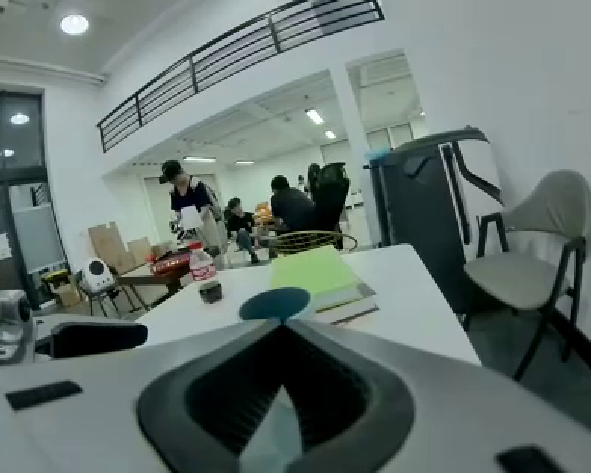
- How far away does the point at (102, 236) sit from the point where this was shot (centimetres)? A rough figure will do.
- 386 cm
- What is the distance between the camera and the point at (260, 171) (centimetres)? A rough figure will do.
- 625 cm
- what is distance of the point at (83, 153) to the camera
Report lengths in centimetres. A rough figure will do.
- 360 cm
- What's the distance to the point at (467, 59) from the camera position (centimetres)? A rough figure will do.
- 107 cm
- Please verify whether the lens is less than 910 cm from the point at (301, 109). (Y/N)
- Y
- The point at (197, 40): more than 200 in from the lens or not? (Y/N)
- N
